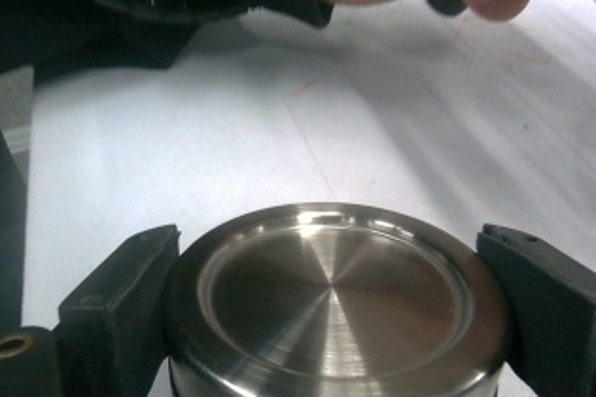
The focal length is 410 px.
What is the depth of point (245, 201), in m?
0.149
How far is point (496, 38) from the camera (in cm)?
19.5
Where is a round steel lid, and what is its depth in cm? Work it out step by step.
Pixel: (337, 316)
Endpoints: (167, 326), (507, 330)
Size in pixels = √((507 - 167)² + (330 - 326)²) = 340 px
True size ≈ 6.0 cm
Distance from the camera = focal length · true size / size in pixels = 410 · 6.0 / 340 = 7.2 cm
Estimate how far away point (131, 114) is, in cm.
17.8
